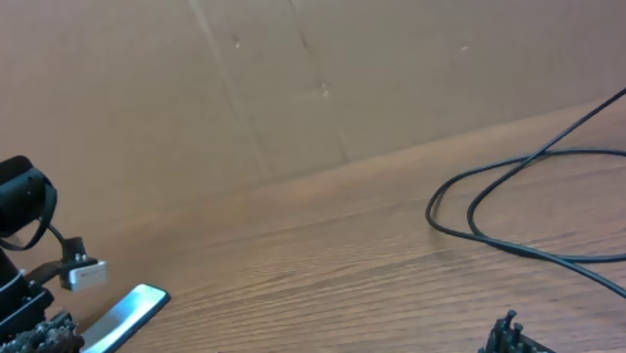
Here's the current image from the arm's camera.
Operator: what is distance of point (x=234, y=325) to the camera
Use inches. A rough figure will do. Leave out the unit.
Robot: 16
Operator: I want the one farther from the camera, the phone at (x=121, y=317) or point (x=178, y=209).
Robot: point (x=178, y=209)
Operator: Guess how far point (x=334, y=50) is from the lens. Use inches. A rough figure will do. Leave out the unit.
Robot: 23
